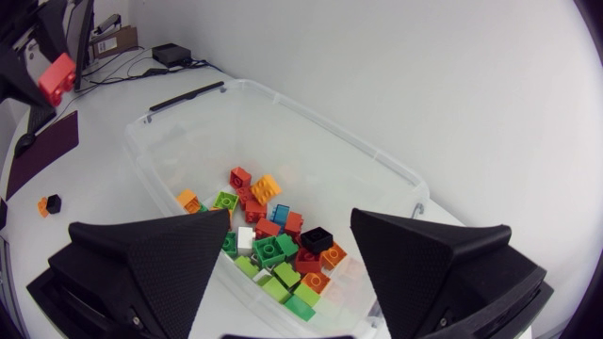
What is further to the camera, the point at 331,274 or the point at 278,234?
the point at 278,234

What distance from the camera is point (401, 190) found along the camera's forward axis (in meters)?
0.21

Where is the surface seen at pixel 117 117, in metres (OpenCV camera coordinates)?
(-0.497, -0.118, 0.448)

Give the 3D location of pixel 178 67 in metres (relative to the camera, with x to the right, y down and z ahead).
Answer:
(-0.474, -0.379, 0.739)

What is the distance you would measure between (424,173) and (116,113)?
843 mm

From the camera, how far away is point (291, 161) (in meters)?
0.29

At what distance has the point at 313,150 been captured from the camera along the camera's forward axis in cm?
26.2

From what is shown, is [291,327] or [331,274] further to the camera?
[331,274]

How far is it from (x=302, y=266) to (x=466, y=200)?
0.42 metres

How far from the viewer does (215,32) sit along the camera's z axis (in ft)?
2.23

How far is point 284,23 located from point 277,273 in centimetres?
56.7

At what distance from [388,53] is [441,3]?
6.58 inches

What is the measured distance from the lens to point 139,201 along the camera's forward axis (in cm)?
29.7

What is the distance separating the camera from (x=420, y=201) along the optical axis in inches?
7.06

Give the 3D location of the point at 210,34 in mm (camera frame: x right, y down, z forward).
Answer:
(-327, -494, 703)

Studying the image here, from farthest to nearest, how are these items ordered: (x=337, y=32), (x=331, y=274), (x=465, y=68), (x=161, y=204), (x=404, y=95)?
1. (x=337, y=32)
2. (x=404, y=95)
3. (x=465, y=68)
4. (x=331, y=274)
5. (x=161, y=204)

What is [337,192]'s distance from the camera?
10.29 inches

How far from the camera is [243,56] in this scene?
0.65 metres

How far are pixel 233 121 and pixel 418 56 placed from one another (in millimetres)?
369

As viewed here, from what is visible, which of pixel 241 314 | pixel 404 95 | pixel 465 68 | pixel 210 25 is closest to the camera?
pixel 241 314

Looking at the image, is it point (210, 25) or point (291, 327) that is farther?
point (210, 25)

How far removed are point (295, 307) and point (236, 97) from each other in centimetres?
27.5

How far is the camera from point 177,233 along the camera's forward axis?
0.06m
